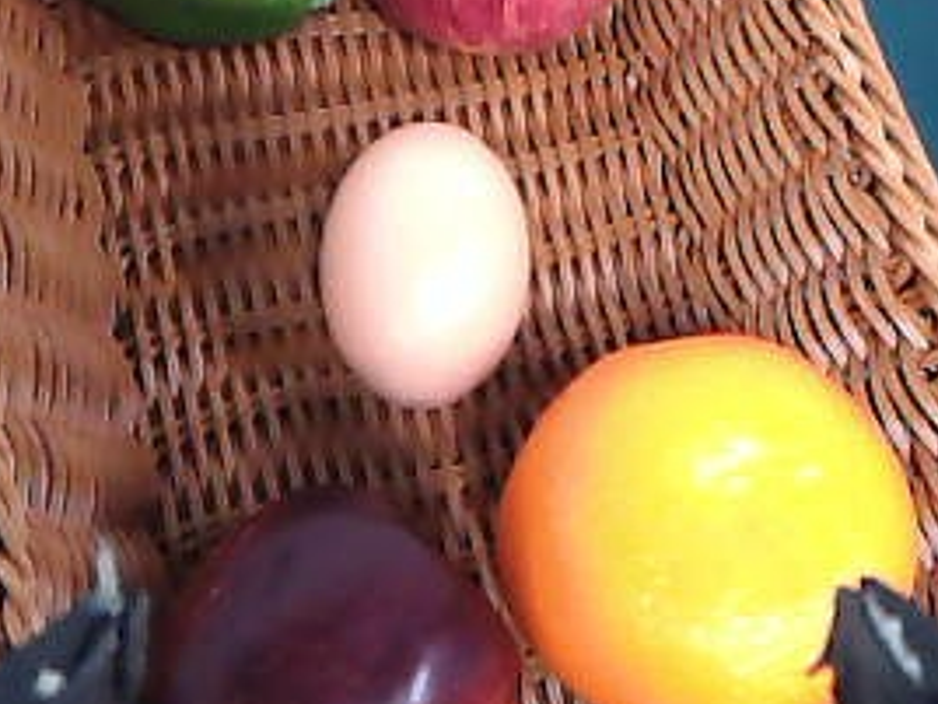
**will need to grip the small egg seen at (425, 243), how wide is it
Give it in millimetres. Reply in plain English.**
Looks like 42mm.

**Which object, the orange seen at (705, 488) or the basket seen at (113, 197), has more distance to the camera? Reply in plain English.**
The basket sits farther back.

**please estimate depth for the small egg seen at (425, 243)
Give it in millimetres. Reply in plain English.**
Around 315mm.

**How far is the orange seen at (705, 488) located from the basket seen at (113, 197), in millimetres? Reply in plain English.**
152mm or so.

